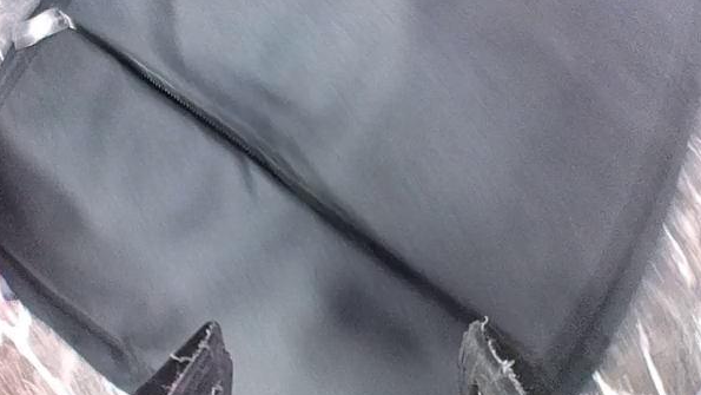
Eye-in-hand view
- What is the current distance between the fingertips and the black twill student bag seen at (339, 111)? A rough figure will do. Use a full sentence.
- The distance from the fingertips to the black twill student bag seen at (339, 111) is 0.13 metres.
